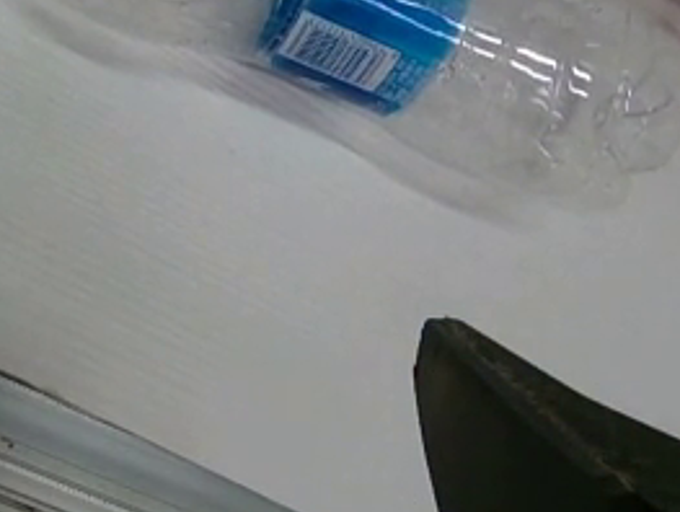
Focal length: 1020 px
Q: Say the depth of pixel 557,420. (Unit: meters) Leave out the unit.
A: 0.107
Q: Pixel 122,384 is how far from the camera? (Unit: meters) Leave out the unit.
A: 0.354
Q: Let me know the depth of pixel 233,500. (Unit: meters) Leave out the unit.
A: 0.378
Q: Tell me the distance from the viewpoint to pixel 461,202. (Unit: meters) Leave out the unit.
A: 0.372
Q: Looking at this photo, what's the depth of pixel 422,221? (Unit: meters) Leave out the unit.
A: 0.370
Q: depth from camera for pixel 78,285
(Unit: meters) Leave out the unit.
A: 0.340
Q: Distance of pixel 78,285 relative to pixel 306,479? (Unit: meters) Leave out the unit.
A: 0.113
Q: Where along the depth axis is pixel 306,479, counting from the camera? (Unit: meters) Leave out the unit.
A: 0.383
